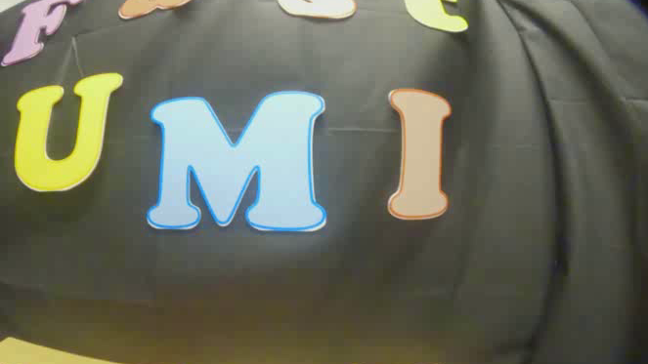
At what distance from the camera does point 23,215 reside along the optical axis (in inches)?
18.84

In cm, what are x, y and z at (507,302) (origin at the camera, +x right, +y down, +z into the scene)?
(45.2, 28.7, 59.9)

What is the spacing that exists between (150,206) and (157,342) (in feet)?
1.088

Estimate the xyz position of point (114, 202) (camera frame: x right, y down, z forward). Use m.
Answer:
(-0.423, 0.031, 0.536)

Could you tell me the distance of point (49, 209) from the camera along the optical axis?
500 millimetres

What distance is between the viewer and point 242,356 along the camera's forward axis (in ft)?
1.760

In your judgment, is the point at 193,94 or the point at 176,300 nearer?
the point at 176,300

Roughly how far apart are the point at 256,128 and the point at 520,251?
67.6 cm

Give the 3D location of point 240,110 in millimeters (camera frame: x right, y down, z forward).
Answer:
(-162, -171, 613)

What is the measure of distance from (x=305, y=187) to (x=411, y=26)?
595 millimetres

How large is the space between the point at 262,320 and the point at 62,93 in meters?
0.806

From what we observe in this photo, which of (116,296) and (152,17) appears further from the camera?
(152,17)

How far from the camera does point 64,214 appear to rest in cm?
50.7

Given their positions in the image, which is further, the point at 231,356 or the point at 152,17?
the point at 152,17

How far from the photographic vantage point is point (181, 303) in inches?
20.59

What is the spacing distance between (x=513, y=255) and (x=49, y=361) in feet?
3.745

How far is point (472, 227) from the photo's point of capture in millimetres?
659

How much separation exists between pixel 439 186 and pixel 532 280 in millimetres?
359

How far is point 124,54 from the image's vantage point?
1.982 ft

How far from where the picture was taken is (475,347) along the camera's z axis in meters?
0.592

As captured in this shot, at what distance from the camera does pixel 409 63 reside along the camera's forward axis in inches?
27.85
